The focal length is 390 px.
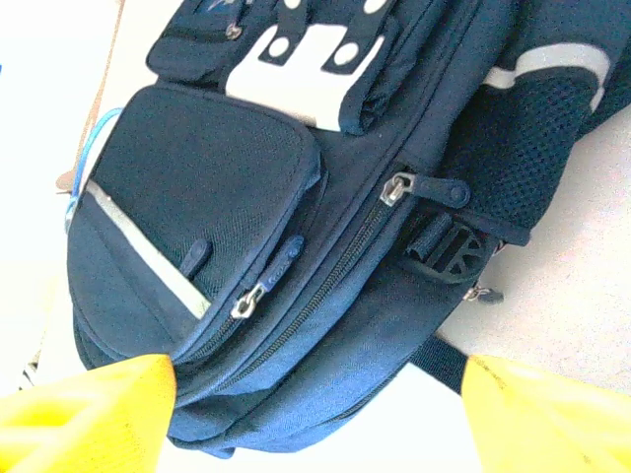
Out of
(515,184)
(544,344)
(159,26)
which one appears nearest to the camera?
(515,184)

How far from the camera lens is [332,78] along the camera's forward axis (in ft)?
0.677

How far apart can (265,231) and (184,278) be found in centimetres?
5.1

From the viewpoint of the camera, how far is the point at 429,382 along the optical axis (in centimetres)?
24.9

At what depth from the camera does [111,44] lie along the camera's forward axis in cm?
68.6

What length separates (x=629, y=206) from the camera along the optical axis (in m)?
0.199

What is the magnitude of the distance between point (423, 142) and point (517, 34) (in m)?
0.071

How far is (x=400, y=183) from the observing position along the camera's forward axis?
0.178m

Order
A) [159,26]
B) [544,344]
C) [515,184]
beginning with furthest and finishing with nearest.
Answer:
[159,26] → [544,344] → [515,184]

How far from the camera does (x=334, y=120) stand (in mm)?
193

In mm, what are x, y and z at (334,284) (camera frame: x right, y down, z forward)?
(10, 22, 181)

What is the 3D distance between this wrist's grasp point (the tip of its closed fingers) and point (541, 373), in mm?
48

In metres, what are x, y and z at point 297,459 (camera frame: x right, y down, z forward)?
(-0.013, 0.175, 0.301)

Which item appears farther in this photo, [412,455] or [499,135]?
[412,455]

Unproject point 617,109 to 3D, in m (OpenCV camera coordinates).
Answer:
(0.155, -0.065, 0.196)

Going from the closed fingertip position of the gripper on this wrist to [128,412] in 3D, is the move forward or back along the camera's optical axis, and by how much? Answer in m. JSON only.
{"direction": "back", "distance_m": 0.020}

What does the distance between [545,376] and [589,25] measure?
163 mm

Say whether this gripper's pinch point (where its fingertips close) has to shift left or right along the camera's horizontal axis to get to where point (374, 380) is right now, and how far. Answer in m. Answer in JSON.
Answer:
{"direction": "right", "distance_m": 0.029}

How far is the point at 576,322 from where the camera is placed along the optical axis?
0.675 ft

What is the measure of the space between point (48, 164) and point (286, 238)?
2.224 feet

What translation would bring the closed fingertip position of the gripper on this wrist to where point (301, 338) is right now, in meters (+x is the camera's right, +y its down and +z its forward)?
(-0.007, 0.015, 0.091)

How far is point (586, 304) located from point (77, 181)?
717mm

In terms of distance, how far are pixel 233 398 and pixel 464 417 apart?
139mm

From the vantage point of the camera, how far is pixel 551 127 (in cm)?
16.3

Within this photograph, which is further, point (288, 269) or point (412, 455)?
point (412, 455)

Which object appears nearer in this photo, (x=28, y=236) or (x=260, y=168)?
(x=260, y=168)

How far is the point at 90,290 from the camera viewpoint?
0.239 metres
